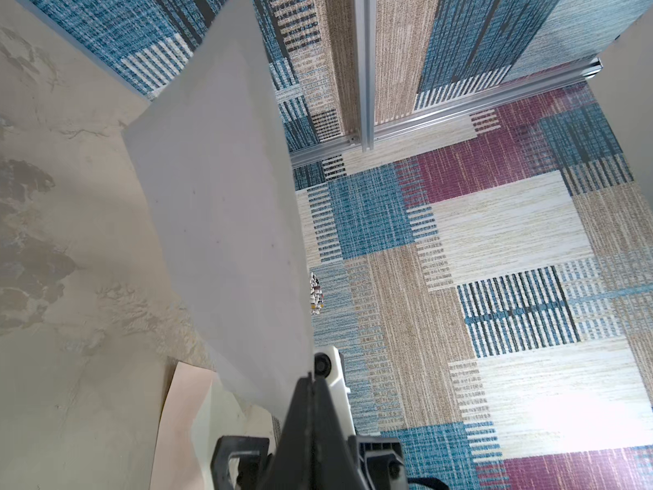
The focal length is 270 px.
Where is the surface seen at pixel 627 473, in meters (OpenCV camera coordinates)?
(0.610, 0.432, 0.609)

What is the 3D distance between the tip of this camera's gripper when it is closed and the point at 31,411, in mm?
285

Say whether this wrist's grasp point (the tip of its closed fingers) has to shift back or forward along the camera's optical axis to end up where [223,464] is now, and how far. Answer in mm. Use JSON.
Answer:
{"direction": "forward", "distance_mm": 62}

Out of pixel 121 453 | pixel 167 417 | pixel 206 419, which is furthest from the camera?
pixel 206 419

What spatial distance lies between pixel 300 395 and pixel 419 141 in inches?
30.83

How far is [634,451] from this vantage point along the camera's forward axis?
0.611 m

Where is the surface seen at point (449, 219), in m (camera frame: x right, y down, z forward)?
(0.311, -0.064, 0.717)

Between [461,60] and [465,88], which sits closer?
[461,60]

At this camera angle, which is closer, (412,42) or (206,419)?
(206,419)

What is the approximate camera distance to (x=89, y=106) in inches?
13.01

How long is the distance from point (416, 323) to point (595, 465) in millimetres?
425

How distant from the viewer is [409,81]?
608 millimetres

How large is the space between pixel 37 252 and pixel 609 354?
98.5cm

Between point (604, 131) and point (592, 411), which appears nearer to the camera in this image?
point (592, 411)

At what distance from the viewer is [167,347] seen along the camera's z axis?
1.256ft

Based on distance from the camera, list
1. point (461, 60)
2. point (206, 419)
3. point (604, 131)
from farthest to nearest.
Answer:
point (604, 131) > point (461, 60) > point (206, 419)

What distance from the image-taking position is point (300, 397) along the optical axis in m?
0.082

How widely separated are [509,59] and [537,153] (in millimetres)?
226

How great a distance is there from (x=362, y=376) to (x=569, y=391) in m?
0.444

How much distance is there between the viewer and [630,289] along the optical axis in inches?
25.14

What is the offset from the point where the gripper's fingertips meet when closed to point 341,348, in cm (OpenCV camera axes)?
(4.1, 20.1, 62.6)

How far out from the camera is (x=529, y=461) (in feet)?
2.079

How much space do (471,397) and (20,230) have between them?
2.693 feet

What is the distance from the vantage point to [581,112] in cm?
70.0

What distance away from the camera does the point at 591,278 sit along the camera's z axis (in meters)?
0.652

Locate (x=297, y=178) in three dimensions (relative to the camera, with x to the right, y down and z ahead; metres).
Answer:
(-0.089, -0.184, 0.802)

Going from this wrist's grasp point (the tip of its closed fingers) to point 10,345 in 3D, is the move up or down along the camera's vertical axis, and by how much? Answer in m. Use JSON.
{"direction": "down", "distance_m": 0.030}
